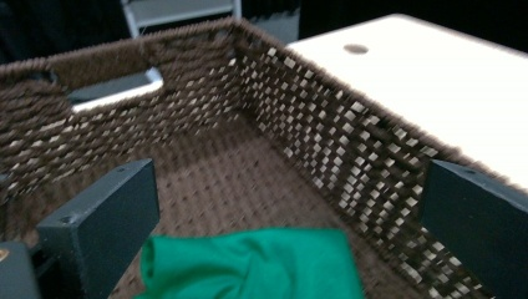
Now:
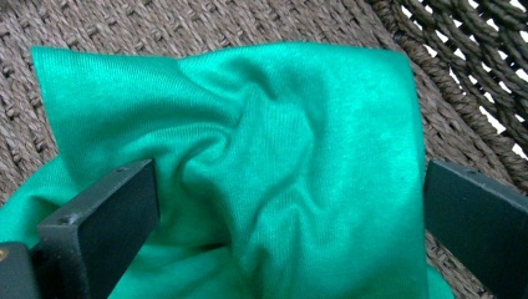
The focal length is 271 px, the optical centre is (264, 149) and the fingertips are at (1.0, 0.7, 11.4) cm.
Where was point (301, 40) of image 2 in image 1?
[282, 226]
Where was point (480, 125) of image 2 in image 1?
[404, 276]
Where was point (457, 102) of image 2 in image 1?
[387, 260]
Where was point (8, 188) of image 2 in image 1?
out of view
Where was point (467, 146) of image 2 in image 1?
[401, 291]
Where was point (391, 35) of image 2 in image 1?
[338, 217]
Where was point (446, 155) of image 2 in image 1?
[388, 298]
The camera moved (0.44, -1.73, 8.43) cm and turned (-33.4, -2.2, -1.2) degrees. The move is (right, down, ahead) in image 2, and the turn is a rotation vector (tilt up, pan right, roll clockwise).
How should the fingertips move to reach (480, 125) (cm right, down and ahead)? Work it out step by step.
In image 1: (404, 276)
Lens distortion: small
Corrected for the turn = (404, 276) rotated by (33.4, 2.2, 1.2) degrees = (403, 113)
Parallax in x = 403 - 480 = -77 px
Pixels from centre = 403 - 264 = 139 px
Depth = (focal length * move right - pixels from centre * move ahead) / parallax = (271 * 0.44 - 139 * 8.43) / (-77) = (119.24 - 1171.77) / (-77) = -1052.53 / (-77) = 13.7 cm
Right of the camera ≈ 11.1 cm
Down from the camera ≈ -1.2 cm
From the fingertips = (right, down, depth) - fingertips = (11.1, -1.2, 13.7) - (1.0, 0.7, 11.4) = (10.1, -1.9, 2.3) cm
Between the fingers? no
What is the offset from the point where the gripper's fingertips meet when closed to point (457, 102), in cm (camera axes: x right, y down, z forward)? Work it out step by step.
In image 1: (387, 260)
Lens distortion: small
Corrected for the turn = (387, 260) rotated by (33.4, 2.2, 1.2) degrees = (391, 99)
Parallax in x = 391 - 457 = -66 px
Pixels from centre = 391 - 264 = 127 px
Depth = (focal length * move right - pixels from centre * move ahead) / parallax = (271 * 0.44 - 127 * 8.43) / (-66) = (119.24 - 1070.61) / (-66) = -951.37 / (-66) = 14.4 cm
Right of the camera = (x - centre x) * depth / focal length = (457 - 264) * 14.4 / 271 = 10.3 cm
Down from the camera = (y - centre y) * depth / focal length = (102 - 149) * 14.4 / 271 = -2.5 cm
From the fingertips = (right, down, depth) - fingertips = (10.3, -2.5, 14.4) - (1.0, 0.7, 11.4) = (9.3, -3.2, 3.0) cm
Between the fingers? no
